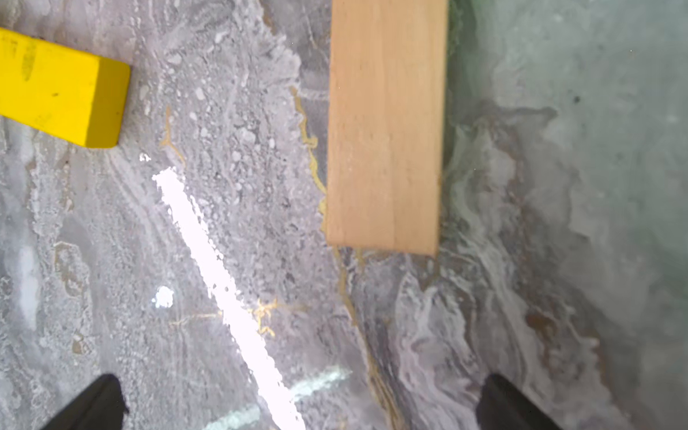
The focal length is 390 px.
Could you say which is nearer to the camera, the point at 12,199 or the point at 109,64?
the point at 109,64

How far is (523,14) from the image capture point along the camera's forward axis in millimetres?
103

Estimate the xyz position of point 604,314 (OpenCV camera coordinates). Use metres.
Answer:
(0.064, 0.022, 0.109)

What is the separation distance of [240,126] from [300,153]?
0.075 feet

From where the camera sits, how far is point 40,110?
0.405 feet

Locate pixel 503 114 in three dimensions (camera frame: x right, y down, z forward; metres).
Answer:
(0.042, -0.025, 0.108)

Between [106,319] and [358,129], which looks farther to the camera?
[106,319]

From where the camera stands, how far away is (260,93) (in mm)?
121

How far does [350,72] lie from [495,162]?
45mm

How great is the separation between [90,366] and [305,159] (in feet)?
0.39

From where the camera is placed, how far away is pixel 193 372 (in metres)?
0.14

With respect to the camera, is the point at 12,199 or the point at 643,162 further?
the point at 12,199

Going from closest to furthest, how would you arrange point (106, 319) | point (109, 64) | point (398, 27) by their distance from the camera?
point (398, 27) < point (109, 64) < point (106, 319)

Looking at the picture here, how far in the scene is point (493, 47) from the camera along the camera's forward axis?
106 millimetres

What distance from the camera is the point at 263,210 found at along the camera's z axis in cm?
12.6

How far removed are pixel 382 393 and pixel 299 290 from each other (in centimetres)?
3.8

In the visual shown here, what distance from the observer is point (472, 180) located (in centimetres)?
11.1

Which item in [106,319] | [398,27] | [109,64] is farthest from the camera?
[106,319]

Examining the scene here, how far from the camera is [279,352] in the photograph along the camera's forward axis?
0.13 m

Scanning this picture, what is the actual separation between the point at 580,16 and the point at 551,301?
2.67 inches

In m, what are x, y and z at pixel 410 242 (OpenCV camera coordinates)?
(0.016, 0.006, 0.102)

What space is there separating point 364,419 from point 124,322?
9.3 centimetres

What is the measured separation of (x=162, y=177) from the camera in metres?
0.13
